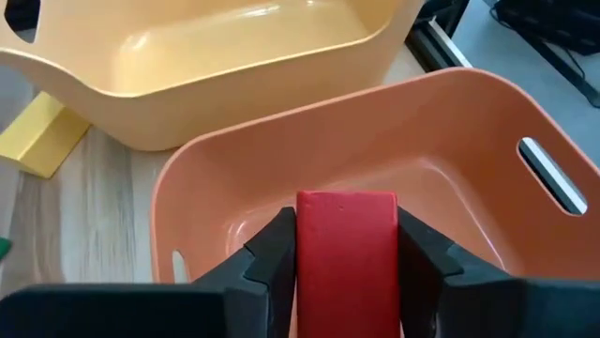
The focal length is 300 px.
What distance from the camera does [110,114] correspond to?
19.1 cm

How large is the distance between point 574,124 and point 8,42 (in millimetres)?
1760

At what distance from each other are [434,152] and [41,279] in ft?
0.952

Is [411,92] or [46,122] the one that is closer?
[411,92]

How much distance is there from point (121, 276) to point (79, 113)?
0.111 metres

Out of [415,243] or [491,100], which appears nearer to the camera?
[415,243]

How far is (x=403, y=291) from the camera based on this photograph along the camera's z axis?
0.083 m

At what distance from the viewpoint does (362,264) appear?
85 mm

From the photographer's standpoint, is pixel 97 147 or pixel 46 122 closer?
pixel 46 122

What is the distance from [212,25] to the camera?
1.053 feet

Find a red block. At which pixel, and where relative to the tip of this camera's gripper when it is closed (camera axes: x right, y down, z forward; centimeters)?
(346,249), offset (0.1, 0.4, -2.3)

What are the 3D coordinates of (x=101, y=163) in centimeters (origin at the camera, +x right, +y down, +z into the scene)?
(-16.5, -0.6, 24.6)

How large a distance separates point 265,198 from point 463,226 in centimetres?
13.9

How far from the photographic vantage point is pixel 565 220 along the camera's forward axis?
16.0cm

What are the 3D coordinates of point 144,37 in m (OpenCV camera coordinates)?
(-0.163, -0.137, 0.308)

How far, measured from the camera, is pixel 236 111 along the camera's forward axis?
0.721ft

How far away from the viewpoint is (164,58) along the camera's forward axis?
0.985ft

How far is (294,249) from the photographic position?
8.7cm
